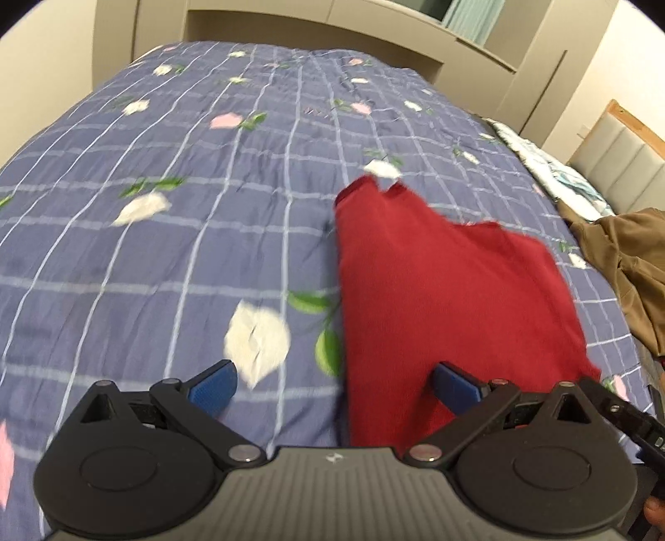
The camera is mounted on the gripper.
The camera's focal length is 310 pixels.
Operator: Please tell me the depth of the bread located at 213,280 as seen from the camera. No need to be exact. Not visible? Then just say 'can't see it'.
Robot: can't see it
Operator: point 362,385 further from lens than point 506,83
(Y/N)
Robot: N.
Operator: Checking: how far is the bedspread located at 166,249 from my camera right now? No need to be exact. Not visible? Then just say 'can't see it'.
Robot: 207 millimetres.
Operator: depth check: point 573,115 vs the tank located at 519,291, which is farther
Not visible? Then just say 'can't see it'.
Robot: can't see it
